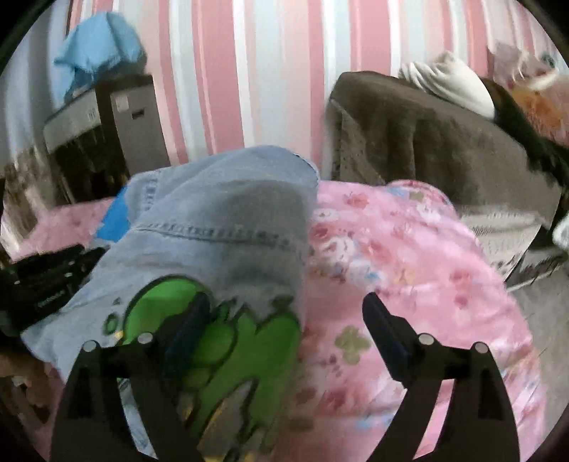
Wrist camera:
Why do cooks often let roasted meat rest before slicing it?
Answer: Resting helps the meat hold on to its juices when it is cut.
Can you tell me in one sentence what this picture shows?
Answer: A black gripper is close to a blue-grey piece of cloth with a green design, which is raised above a pink floral bedspread, with more fabric draped in the background.
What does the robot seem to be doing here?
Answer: Handling or folding a garment
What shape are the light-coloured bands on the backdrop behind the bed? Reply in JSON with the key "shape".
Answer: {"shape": "long vertical stripes"}
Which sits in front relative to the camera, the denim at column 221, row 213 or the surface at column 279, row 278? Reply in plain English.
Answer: In the depth comparison of the denim at column 221, row 213 and the surface at column 279, row 278, the closer one is the surface at column 279, row 278.
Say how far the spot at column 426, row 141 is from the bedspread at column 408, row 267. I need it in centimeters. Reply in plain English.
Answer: The real-world distance between the spot at column 426, row 141 and the bedspread at column 408, row 267 is approximately 22.9 cm.
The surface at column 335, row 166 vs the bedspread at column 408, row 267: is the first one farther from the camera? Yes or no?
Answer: yes
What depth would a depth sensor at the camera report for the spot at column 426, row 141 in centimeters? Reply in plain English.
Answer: The range from the camera to the spot at column 426, row 141 is 28.1 cm.
